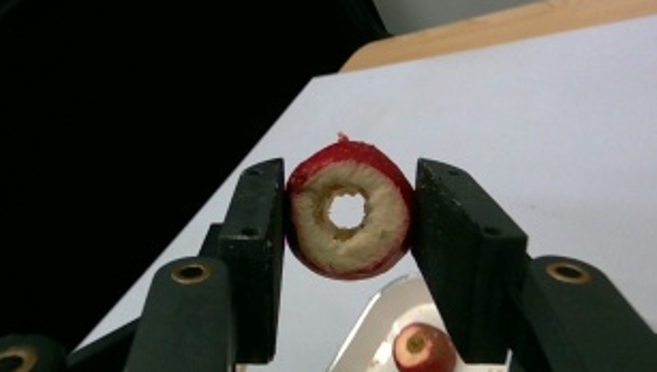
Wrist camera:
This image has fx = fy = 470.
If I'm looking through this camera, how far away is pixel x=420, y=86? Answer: ~44.3 centimetres
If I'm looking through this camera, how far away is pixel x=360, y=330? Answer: ~25.7 centimetres
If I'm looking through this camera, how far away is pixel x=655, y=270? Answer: ~20.7 centimetres
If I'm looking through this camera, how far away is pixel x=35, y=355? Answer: ~5.5 centimetres
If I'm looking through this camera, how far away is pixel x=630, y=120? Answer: ~27.1 centimetres
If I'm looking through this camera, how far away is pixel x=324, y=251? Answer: ~8.4 centimetres
